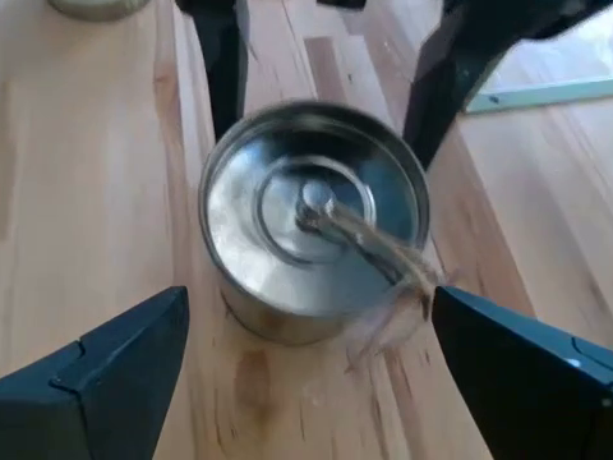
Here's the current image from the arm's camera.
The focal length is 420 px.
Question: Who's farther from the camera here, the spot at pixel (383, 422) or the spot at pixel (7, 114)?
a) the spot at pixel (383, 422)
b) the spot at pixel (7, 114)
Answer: b

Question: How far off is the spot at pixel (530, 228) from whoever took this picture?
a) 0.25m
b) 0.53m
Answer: a

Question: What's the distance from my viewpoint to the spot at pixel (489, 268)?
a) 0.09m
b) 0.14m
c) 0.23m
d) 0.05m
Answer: c

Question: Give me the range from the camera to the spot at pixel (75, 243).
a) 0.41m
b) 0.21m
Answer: b

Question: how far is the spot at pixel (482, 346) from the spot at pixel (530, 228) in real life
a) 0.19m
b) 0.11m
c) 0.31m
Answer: a

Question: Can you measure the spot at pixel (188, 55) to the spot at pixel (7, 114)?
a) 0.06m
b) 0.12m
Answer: b

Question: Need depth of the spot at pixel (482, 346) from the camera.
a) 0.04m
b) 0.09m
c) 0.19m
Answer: b

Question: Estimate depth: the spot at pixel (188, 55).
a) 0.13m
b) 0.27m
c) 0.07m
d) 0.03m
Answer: b

